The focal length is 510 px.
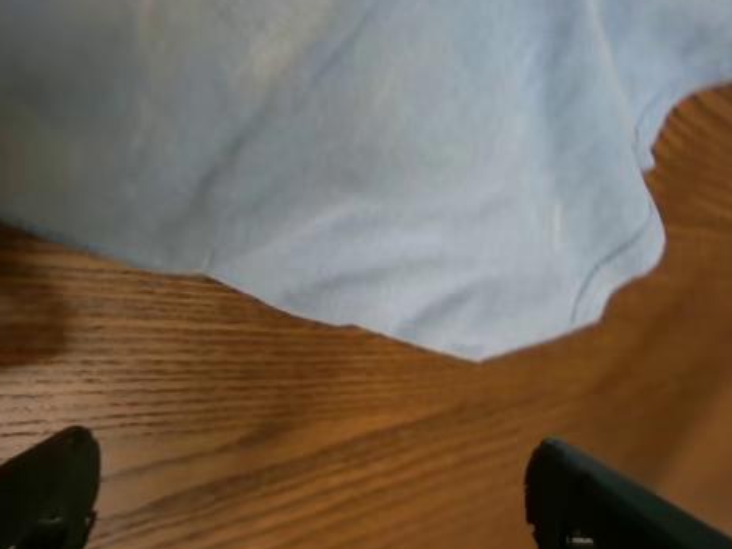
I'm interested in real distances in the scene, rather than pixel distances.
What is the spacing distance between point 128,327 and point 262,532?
8.5 centimetres

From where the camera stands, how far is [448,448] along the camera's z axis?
20.2cm

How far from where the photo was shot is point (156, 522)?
0.436 feet

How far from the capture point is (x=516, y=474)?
0.24m

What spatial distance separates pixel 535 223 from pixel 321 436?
4.11 inches

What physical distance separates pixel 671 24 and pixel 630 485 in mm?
188

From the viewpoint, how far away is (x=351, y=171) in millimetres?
135

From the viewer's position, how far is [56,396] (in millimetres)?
107

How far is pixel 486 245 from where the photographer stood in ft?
0.58

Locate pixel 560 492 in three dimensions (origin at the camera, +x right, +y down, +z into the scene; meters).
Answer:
(0.032, 0.036, 0.087)

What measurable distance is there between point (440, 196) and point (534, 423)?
0.13 metres

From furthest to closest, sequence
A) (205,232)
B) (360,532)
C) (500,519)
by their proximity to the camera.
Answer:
(500,519), (360,532), (205,232)

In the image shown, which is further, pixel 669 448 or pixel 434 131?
pixel 669 448

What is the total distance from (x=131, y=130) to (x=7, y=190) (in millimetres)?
26

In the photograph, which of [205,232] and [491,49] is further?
[491,49]

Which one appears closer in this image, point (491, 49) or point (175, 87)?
point (175, 87)

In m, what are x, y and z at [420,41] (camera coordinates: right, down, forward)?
(0.014, -0.061, 0.135)

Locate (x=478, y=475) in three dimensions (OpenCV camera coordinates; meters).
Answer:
(0.047, 0.085, 0.221)

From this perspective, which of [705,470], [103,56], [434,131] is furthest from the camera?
[705,470]

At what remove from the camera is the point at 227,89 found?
10.9 centimetres

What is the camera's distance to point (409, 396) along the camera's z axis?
17.8 cm

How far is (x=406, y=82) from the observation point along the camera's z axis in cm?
13.7

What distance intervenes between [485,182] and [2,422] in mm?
145
